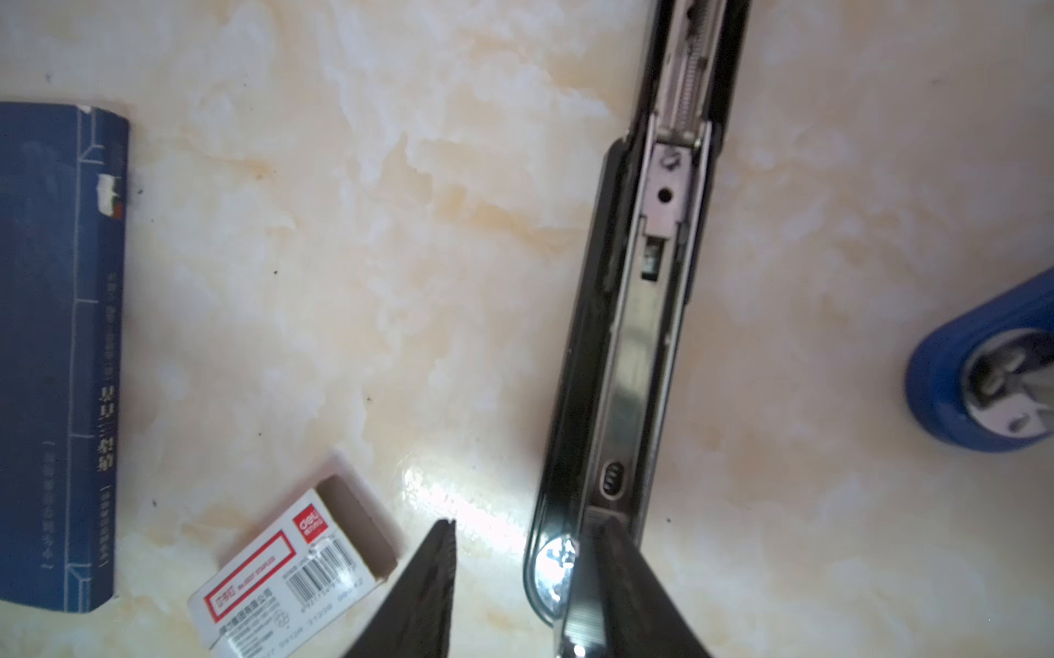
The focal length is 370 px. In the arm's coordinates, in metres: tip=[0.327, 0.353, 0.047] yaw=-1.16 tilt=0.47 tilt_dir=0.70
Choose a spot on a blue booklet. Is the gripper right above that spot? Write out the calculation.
Blue booklet: pixel (85, 140)
Where the gripper would land: (534, 480)
Offset right in the picture ~ -0.166 m
Offset up in the picture ~ 0.116 m
Picture right, in the arm's axes = (cos(yaw), sin(yaw)) = (cos(-1.16), sin(-1.16)) = (0.399, -0.917)
Picture up, in the arm's axes = (-sin(yaw), cos(yaw)) = (0.917, 0.399)
Move = offset right * picture right + offset up * picture up = -0.166 * (0.399, -0.917) + 0.116 * (0.917, 0.399) = (0.040, 0.199) m
New position = tip + move = (0.327, 0.353) + (0.040, 0.199) = (0.367, 0.552) m
Length of the move = sqrt(0.040**2 + 0.199**2) = 0.203 m
Lined up (within 0.02 m)? 0.203 >= 0.02, so no
